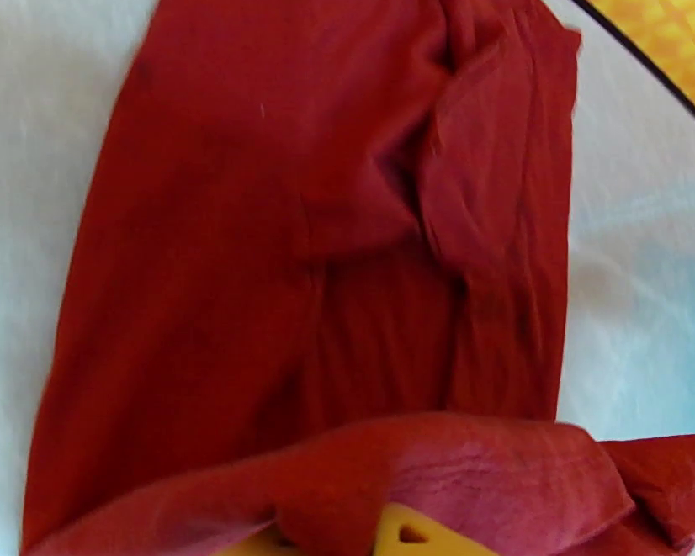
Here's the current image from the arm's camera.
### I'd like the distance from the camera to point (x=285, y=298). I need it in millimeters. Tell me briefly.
Measured from the camera, point (x=285, y=298) is 251 millimeters away.

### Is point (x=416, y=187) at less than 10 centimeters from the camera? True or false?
false

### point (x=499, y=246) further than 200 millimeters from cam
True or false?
true

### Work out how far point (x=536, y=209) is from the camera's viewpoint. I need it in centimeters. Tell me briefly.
The distance from the camera to point (x=536, y=209) is 34.8 centimeters.

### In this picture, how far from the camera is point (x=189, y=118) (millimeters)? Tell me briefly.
From where the picture was taken, point (x=189, y=118) is about 237 millimeters away.

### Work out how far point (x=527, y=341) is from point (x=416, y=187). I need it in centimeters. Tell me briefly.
The distance separating point (x=527, y=341) and point (x=416, y=187) is roughly 12.2 centimeters.

